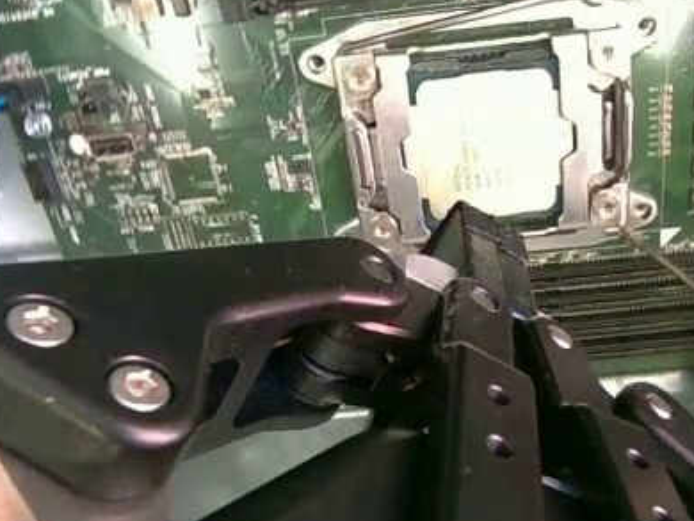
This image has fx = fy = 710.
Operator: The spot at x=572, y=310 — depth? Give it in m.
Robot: 0.234m
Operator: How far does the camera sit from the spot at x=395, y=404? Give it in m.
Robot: 0.114m
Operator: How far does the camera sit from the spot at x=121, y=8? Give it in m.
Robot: 0.211m
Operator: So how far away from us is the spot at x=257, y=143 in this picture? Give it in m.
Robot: 0.224m
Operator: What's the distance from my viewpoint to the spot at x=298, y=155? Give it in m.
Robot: 0.224m
